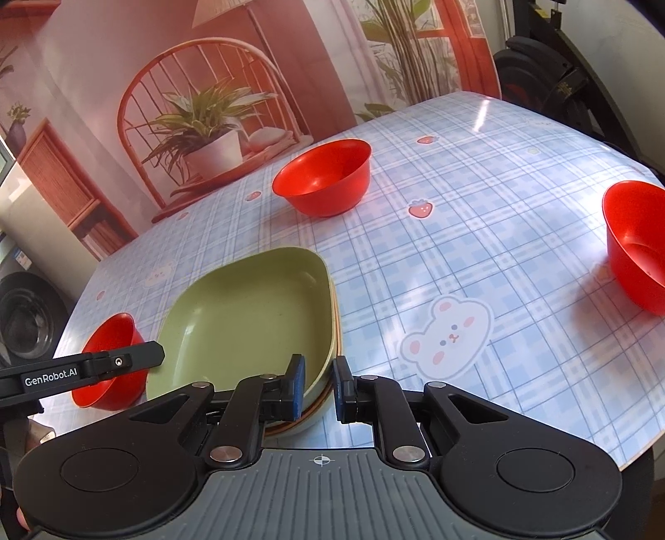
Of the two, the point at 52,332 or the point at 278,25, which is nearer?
the point at 278,25

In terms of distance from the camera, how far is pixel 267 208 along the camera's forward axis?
0.416m

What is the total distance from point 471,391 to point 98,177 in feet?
2.908

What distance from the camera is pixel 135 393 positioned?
24.6cm

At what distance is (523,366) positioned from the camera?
0.158 meters

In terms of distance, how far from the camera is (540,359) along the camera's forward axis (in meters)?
0.155

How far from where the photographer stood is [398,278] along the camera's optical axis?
24.6 cm

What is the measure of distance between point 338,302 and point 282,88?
566 mm

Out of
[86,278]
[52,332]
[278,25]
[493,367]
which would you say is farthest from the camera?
[86,278]

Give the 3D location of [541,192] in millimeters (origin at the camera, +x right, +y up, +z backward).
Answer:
(220, 96, -236)

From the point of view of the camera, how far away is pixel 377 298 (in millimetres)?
242

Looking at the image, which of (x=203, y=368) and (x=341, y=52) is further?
(x=341, y=52)

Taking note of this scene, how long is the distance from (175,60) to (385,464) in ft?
2.460

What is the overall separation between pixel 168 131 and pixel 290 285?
2.045 ft

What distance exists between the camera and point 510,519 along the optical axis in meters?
0.033

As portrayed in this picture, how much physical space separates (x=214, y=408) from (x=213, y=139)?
702 millimetres

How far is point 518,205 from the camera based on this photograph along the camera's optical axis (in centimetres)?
23.9

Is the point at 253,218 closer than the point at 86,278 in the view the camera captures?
Yes

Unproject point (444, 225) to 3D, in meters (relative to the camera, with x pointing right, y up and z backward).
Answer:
(0.116, 0.058, -0.262)

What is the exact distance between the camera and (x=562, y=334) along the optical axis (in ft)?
0.512

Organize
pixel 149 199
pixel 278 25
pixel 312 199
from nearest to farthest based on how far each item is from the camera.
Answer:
pixel 312 199, pixel 278 25, pixel 149 199

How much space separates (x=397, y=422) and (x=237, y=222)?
402 mm

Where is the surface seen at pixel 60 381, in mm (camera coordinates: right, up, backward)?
(-137, -49, -118)
